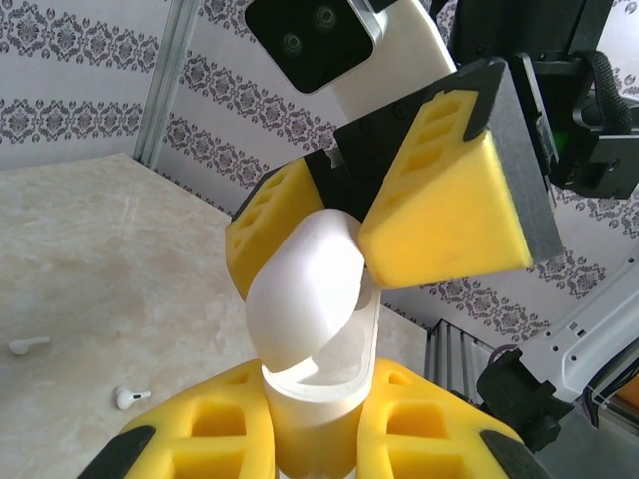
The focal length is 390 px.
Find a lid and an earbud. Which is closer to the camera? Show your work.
Lid: pixel (303, 296), depth ≈ 6.7 cm
Earbud: pixel (125, 398), depth ≈ 35.7 cm
Depths: 6.7 < 35.7
Answer: lid
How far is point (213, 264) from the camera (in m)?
0.614
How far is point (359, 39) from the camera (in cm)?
14.5
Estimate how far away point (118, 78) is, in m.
0.715
